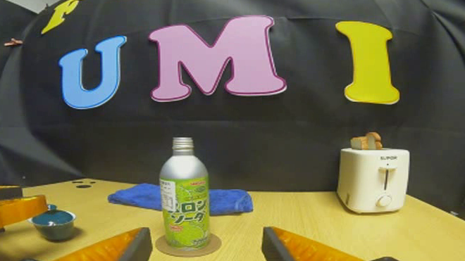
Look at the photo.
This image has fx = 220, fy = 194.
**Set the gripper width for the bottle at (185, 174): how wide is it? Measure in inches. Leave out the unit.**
2.5

